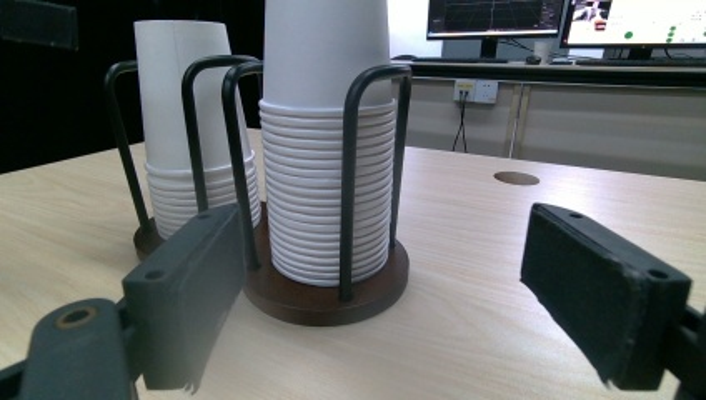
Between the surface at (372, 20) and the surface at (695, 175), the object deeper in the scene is the surface at (695, 175).
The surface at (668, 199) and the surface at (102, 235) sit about 0.522 m from each other.
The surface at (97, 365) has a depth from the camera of 0.048 m.
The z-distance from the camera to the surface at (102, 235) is 0.284 m.
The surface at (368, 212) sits 0.196 m from the camera.
